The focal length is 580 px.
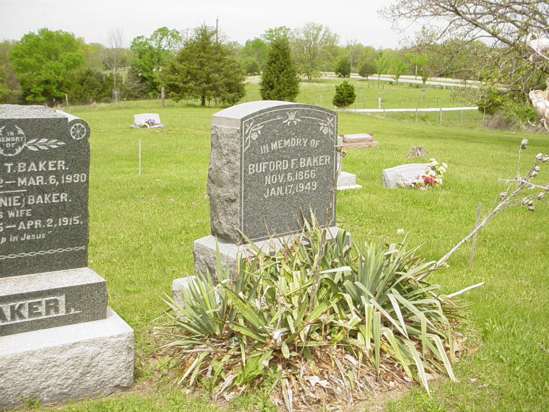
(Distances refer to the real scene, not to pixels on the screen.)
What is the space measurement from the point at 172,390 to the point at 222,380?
0.39 m

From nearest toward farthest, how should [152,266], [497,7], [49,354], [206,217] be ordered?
1. [49,354]
2. [152,266]
3. [206,217]
4. [497,7]

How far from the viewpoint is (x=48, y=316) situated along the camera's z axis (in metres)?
4.56

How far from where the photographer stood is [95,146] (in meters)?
18.9

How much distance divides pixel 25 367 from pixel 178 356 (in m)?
1.19

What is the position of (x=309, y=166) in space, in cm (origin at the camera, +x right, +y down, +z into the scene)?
(41, -46, 669)

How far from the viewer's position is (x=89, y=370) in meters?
4.46

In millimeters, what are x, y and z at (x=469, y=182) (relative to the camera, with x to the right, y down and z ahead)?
(4520, -553, 13539)

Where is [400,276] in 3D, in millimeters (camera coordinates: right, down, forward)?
(1187, 665, 5508)

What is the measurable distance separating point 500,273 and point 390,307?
299 cm

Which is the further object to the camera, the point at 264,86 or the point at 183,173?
the point at 264,86

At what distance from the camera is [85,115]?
31.2m

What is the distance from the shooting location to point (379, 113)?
40312 millimetres

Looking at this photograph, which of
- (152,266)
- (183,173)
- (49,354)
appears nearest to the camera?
(49,354)

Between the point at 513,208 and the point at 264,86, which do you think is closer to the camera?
the point at 513,208

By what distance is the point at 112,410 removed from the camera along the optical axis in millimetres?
4211

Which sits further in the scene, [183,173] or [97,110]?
[97,110]

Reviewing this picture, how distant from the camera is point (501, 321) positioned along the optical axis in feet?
18.9

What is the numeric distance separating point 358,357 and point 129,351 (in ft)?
5.94

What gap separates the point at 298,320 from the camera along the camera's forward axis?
4.57m

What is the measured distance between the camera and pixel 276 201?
21.1ft

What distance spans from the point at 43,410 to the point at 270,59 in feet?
120

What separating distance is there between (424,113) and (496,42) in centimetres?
1962
